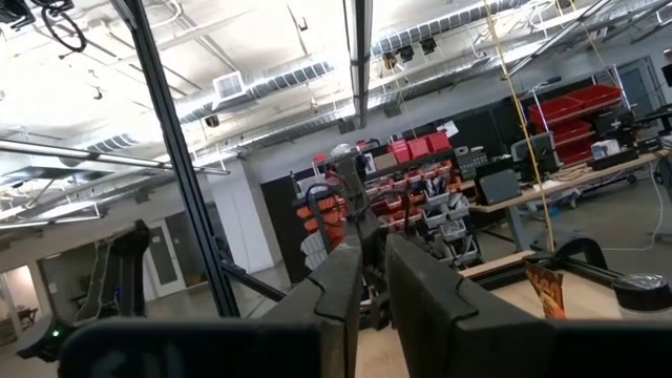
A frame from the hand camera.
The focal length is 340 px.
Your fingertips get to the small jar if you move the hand 293 millimeters to the right, 153 millimeters down and 184 millimeters forward.
